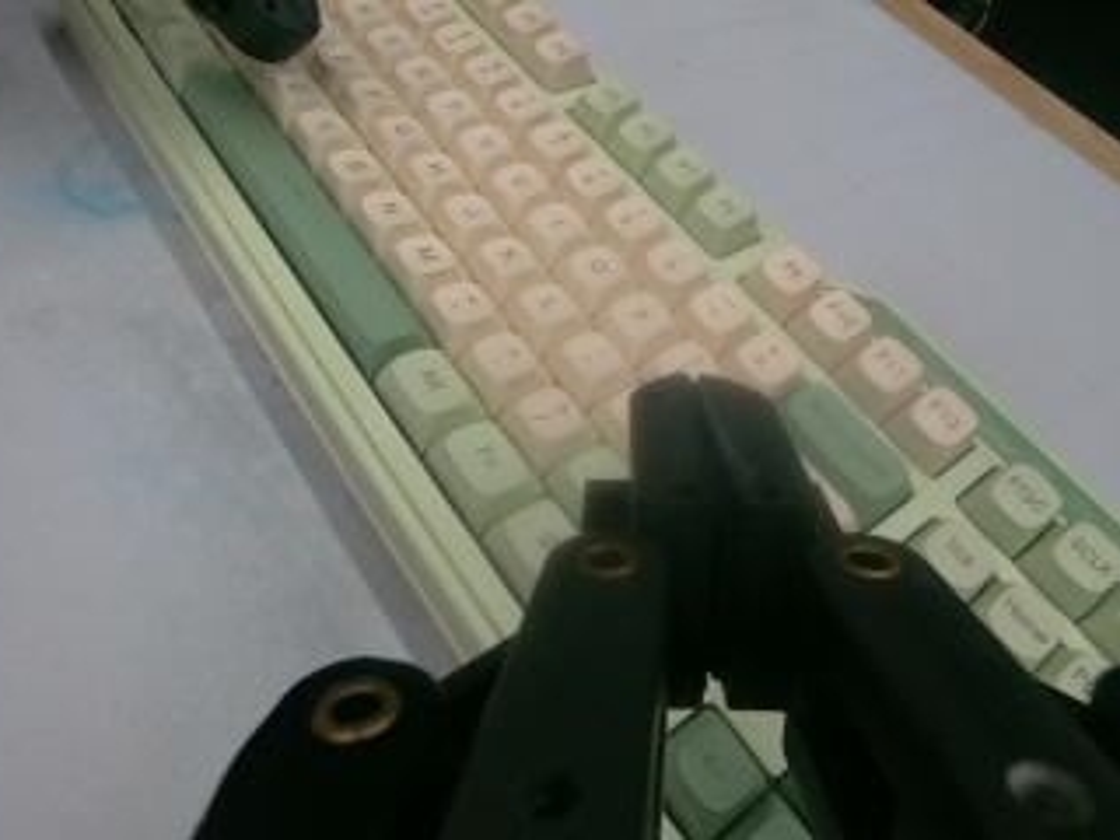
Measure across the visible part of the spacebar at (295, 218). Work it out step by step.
Real span ≈ 1.7 cm
Endpoints: (271, 236), (325, 197)
Span in pixels = sqrt((325 - 271)^2 + (236 - 197)^2) = 67 px
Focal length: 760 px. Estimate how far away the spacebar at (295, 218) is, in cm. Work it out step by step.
Depth = focal length * real span / span in pixels = 760 * 1.7 / 67 = 19.3 cm
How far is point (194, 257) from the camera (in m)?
0.212
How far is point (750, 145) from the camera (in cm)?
31.7
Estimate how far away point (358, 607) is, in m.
0.167
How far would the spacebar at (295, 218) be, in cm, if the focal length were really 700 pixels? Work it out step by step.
Depth = focal length * real span / span in pixels = 700 * 1.7 / 67 = 17.8 cm
